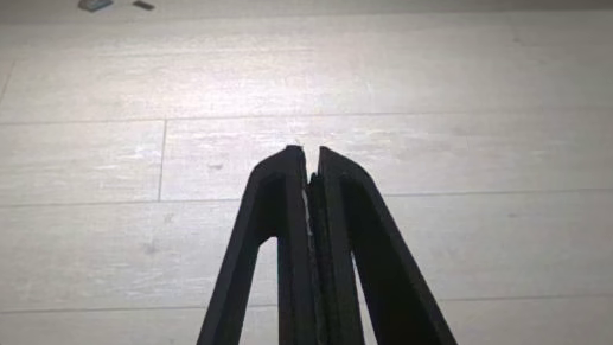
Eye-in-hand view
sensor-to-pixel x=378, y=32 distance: 1.46 metres
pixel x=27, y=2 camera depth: 1.51 metres
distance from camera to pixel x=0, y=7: 1.50 metres
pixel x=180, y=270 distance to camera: 1.00 metres
